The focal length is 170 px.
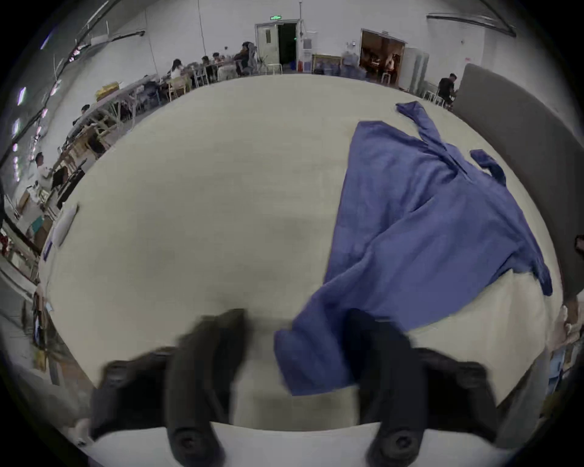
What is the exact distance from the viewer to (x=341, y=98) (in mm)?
393

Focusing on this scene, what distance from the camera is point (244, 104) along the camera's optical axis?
37.9cm

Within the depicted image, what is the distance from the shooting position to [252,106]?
0.365 meters

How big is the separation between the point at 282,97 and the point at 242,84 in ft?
1.230

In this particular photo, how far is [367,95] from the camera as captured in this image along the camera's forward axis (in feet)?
1.456

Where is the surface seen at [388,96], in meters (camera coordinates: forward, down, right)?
(0.468, -0.538, 0.376)

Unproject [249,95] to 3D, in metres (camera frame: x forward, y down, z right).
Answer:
(0.433, -0.449, -0.139)

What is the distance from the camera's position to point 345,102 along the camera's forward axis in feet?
1.230

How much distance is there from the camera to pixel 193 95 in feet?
1.984

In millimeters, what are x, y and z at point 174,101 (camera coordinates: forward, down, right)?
(630, -747, -665)

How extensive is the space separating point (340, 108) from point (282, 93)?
0.210 metres

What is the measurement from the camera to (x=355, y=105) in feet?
1.198

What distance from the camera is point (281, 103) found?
0.363 meters

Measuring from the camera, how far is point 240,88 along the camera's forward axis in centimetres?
52.4

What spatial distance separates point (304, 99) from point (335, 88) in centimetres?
22.2
